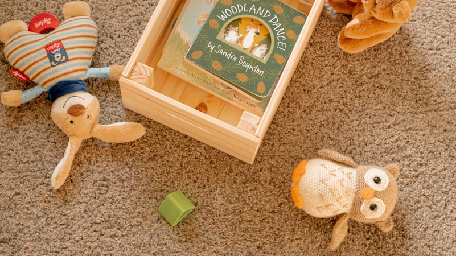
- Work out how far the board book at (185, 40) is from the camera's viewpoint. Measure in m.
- 1.410 meters
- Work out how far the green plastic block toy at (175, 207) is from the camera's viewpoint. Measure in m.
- 1.414 meters
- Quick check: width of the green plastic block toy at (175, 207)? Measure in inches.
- 2.0 inches
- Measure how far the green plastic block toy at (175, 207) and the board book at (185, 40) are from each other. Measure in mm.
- 285 millimeters
